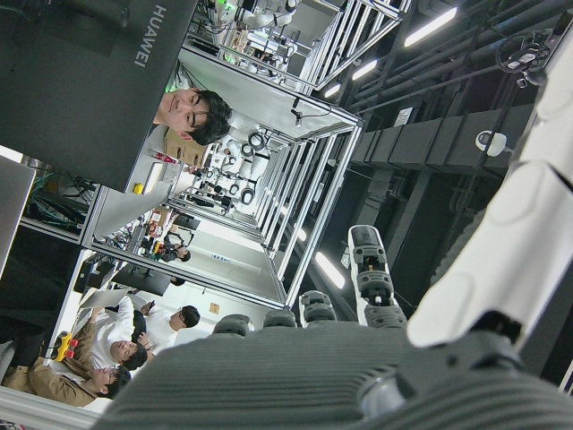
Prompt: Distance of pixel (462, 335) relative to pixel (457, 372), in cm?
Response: 0.9

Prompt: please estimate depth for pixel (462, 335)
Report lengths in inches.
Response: 3.8

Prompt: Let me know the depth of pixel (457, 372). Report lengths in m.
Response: 0.090

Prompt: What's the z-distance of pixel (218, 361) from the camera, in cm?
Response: 11.2

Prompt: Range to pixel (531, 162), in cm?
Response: 10.7

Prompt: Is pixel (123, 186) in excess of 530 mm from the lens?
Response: yep

